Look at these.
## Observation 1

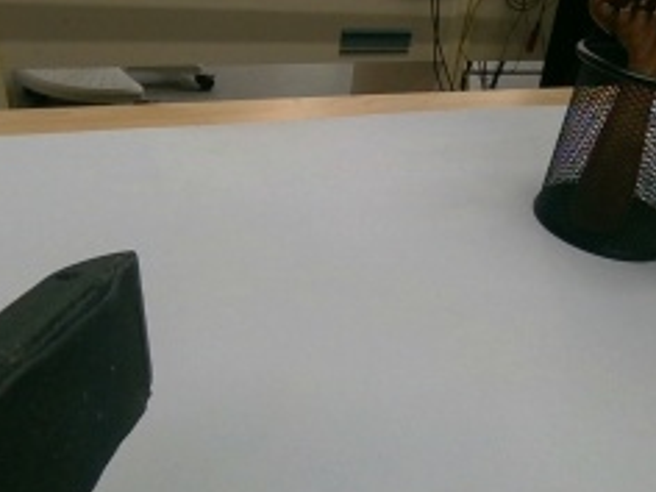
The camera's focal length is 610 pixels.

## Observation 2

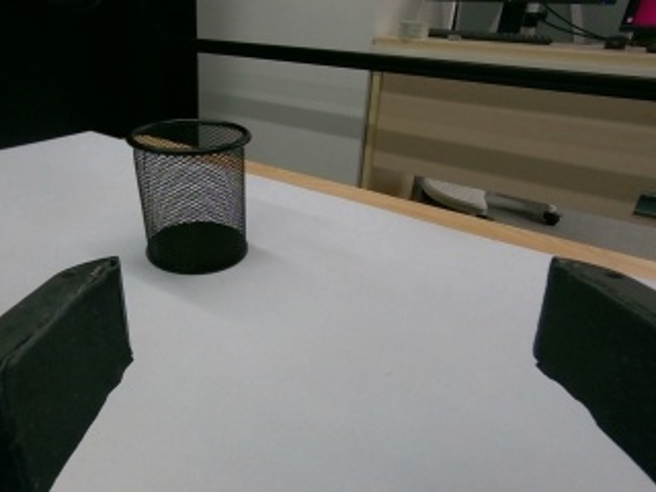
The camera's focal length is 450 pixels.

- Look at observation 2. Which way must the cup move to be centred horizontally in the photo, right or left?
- right
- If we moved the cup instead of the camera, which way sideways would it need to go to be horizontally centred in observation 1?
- left
